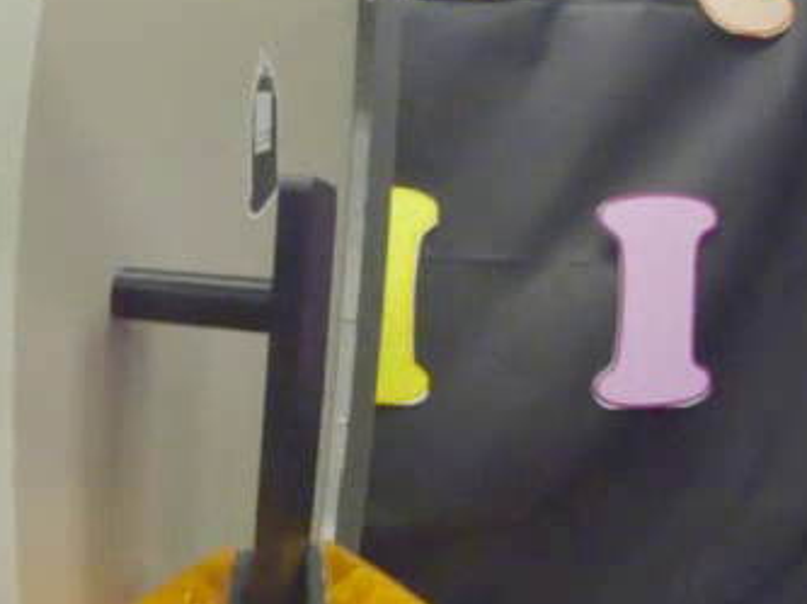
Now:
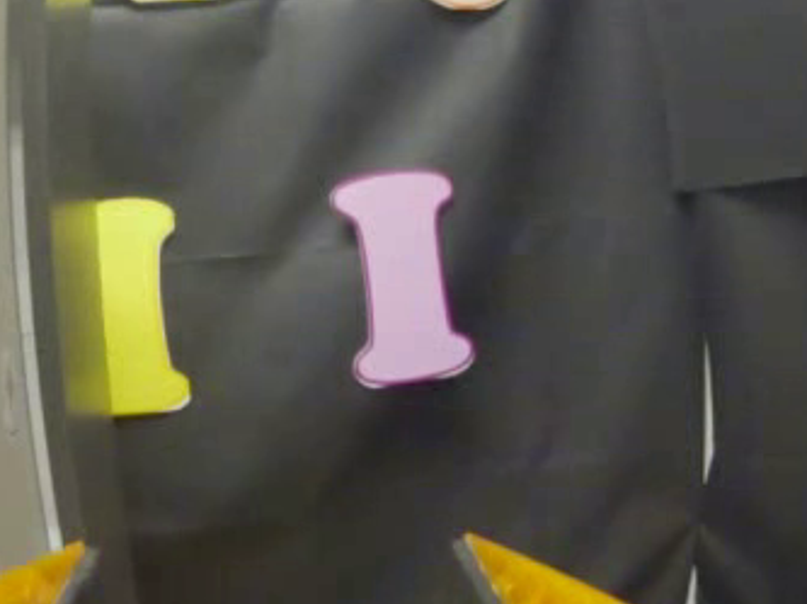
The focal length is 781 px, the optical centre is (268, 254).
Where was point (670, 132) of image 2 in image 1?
out of view
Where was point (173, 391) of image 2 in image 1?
[412, 386]
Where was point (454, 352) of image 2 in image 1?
[691, 384]
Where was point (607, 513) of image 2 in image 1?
[792, 558]
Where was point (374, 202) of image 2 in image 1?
[639, 223]
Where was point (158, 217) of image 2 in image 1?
[424, 210]
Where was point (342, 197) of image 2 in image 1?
[609, 214]
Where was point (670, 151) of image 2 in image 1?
out of view
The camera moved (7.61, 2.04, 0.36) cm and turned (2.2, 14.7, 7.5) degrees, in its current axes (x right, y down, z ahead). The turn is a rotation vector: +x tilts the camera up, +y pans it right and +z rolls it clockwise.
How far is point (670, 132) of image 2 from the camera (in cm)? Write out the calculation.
Same point in image 1: out of view, so can't triangulate
Estimated depth ≈ 96.0 cm
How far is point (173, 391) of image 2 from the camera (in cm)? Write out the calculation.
Same point in image 1: (412, 386)
Lens distortion: too large to triangulate
Estimated depth ≈ 92.2 cm
